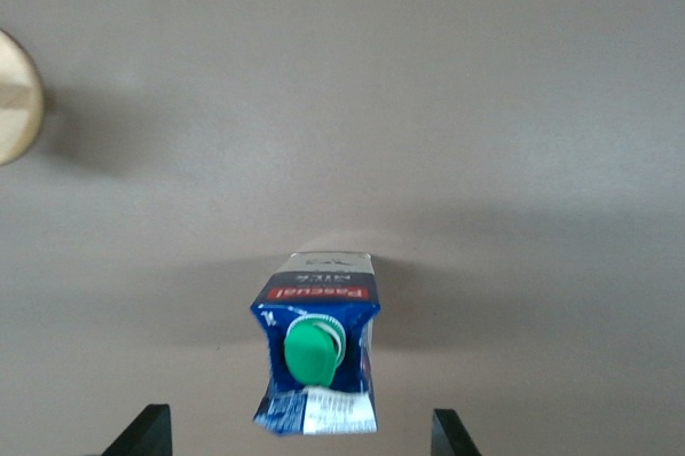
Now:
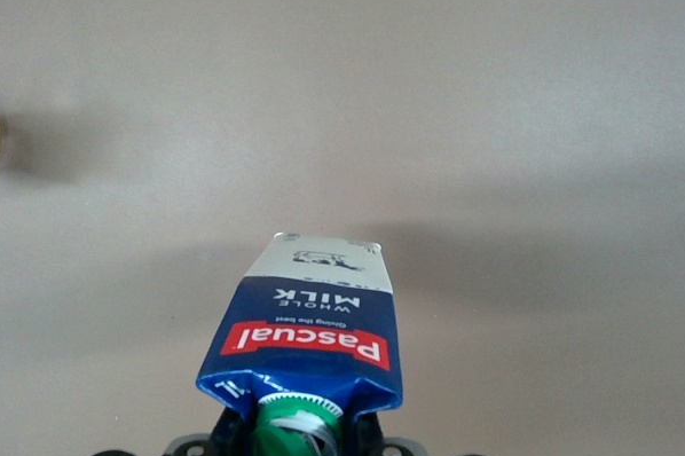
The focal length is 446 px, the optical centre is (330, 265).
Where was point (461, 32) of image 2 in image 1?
[612, 57]
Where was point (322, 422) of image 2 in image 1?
moved
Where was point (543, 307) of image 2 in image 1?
[656, 389]
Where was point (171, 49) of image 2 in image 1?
[264, 35]
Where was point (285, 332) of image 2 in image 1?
moved
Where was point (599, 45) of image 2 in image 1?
out of view
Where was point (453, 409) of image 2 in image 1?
out of view
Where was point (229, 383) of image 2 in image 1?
moved
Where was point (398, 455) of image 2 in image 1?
on the gripper
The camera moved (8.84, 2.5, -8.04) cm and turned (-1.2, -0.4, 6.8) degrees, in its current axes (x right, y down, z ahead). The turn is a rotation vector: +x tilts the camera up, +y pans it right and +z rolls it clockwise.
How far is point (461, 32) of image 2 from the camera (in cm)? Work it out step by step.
Same point in image 1: (612, 57)
Lens distortion: small
Without the rotation = (612, 57) rotated by (1.2, 0.4, -6.8) degrees = (592, 12)
Shift in x = 592 - 461 = 131 px
Pixels from centre = 592 - 330 = 262 px
Depth = (focal length × move right - pixels from centre × move ahead) / shift = (446 × 8.84 - 262 × (-8.04)) / 131 = (3942.64 - (-2106.48)) / 131 = 6049.12 / 131 = 46.2 cm
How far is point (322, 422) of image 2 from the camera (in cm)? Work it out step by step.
Same point in image 1: it moved, so can't triangulate
Estimated depth ≈ 13.6 cm
